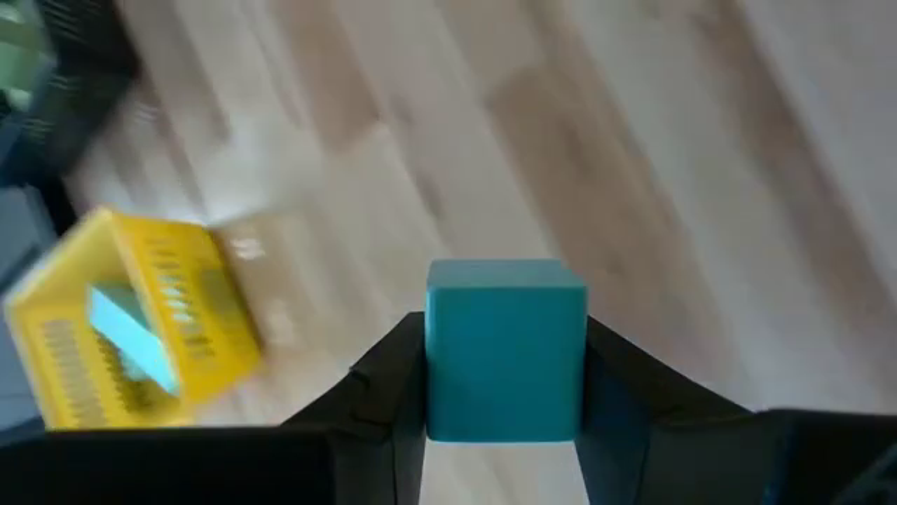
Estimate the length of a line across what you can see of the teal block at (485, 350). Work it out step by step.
Actual size ≈ 2.9 cm
Endpoints: (426, 350), (585, 350)
Size in the image = 585 - 426 = 159 px
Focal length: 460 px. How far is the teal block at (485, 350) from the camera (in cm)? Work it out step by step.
Distance from the camera = focal length · actual size / size in the image = 460 · 2.9 / 159 = 8.4 cm
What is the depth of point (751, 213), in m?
0.147
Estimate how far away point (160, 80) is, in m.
0.279
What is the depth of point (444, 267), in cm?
10.0
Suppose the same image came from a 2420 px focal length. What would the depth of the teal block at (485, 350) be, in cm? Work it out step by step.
Distance from the camera = focal length · actual size / size in the image = 2420 · 2.9 / 159 = 44.1 cm
